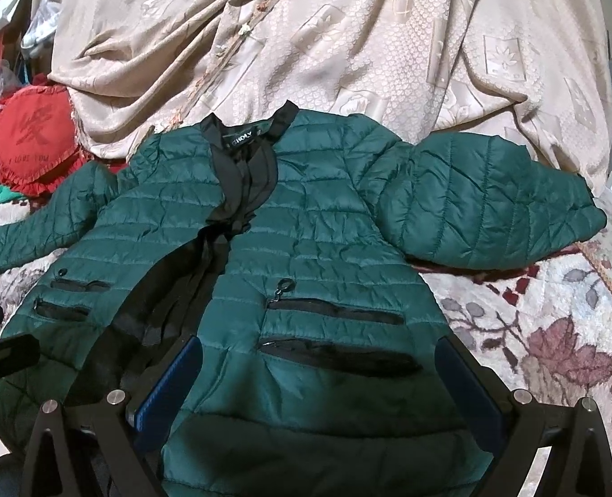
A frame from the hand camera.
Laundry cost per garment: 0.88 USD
how far away is pixel (162, 170) from the camera in this shot
Answer: 411 millimeters
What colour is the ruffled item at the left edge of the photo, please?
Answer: Bright red
Between the collar label @ (241, 139) and pixel (323, 35), what's the distance?
Answer: 263 millimeters
checking depth order, pixel (87, 364) or pixel (297, 114) nearer the camera?
Answer: Pixel (87, 364)
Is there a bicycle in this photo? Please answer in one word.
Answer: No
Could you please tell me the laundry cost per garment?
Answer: The laundry cost per garment is 0.88 USD.
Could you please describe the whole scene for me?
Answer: A dark green quilted jacket with black trim and zippered pockets is laid out on a floral-patterned cover. Behind it hangs pale, patterned draped fabric, with a red cushion-like item at the left. Black gripper parts are visible along the lower edge of the photo.
Am I right that pixel (171, 322) is closer to the camera than the collar label @ (241, 139), or not?
Answer: Yes
